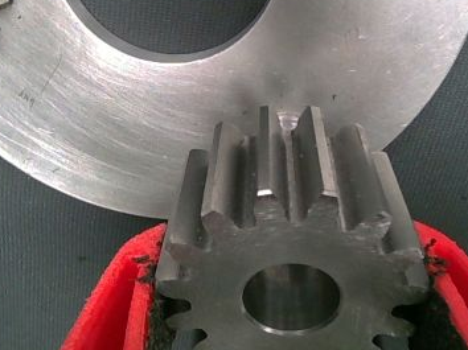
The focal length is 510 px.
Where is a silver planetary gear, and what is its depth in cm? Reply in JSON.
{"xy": [291, 252], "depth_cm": 7.4}
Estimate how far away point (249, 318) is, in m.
0.081
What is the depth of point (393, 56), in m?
0.116
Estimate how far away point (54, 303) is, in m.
0.155
